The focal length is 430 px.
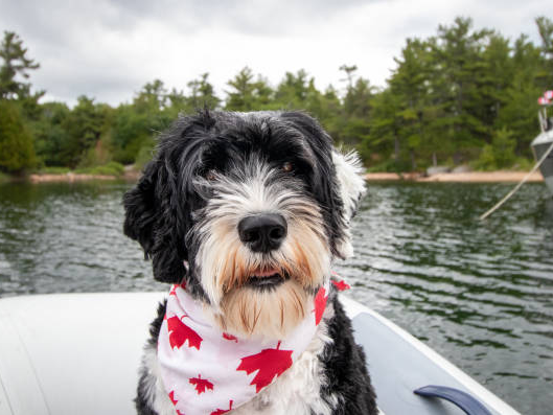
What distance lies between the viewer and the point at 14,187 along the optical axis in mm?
48416

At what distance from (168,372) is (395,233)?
16.1 metres

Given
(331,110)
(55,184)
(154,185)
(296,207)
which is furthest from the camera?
(331,110)

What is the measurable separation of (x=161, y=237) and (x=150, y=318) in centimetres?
153

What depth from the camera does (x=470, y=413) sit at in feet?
7.85

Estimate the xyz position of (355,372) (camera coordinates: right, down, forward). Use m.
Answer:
(0.38, 0.79, 2.04)

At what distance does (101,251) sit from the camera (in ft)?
48.2

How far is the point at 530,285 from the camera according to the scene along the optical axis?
9.79 m

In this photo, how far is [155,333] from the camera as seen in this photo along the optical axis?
2344 millimetres

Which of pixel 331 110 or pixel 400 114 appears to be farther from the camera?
pixel 331 110

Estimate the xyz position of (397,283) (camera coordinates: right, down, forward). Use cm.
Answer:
(299, 188, 1048)

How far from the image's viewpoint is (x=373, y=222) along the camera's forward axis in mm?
20304

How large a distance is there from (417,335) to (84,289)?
26.3ft

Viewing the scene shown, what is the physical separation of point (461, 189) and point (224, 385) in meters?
37.9

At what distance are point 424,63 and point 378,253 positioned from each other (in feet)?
197

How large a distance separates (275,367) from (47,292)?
10.2 metres

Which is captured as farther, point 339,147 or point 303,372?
point 339,147

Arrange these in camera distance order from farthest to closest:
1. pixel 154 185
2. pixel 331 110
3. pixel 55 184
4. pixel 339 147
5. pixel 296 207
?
pixel 331 110 > pixel 55 184 > pixel 339 147 > pixel 154 185 > pixel 296 207

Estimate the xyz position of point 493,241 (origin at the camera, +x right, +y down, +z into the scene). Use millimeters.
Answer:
(7448, 1181, 14514)

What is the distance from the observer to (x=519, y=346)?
6903 millimetres

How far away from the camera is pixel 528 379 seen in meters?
5.94

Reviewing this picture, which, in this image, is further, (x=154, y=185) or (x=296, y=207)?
(x=154, y=185)

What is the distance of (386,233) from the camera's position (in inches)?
682
